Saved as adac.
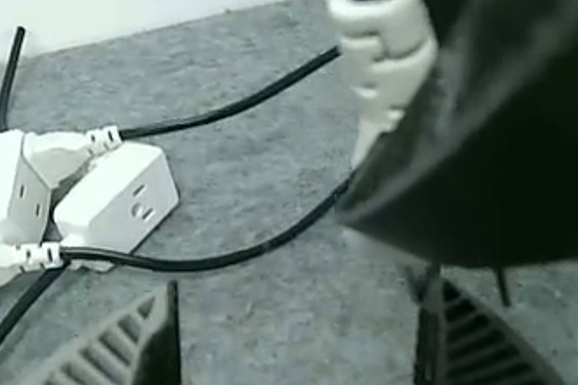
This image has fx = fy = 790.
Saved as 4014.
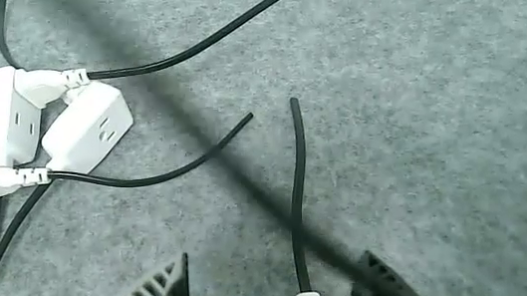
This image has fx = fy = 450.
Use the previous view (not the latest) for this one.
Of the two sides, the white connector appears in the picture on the left.
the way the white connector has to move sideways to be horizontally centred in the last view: right.
